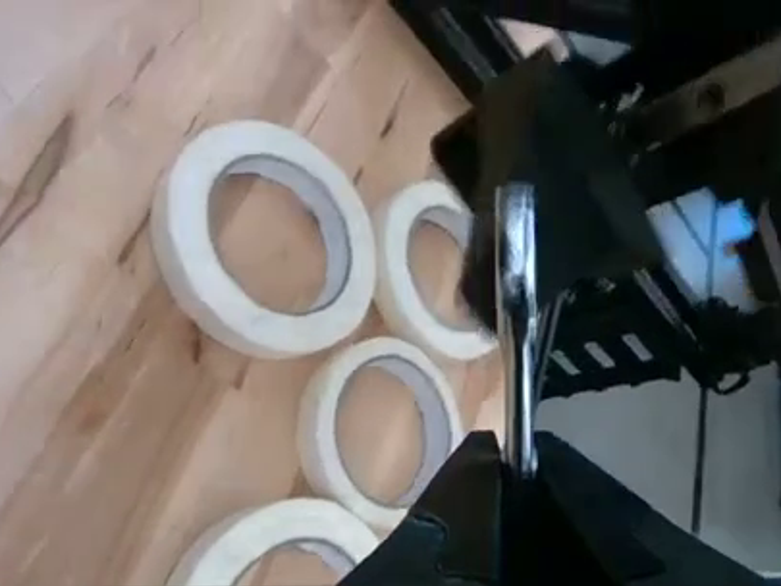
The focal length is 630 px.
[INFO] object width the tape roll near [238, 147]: 4.3 inches
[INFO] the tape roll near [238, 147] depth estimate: 11.4 inches
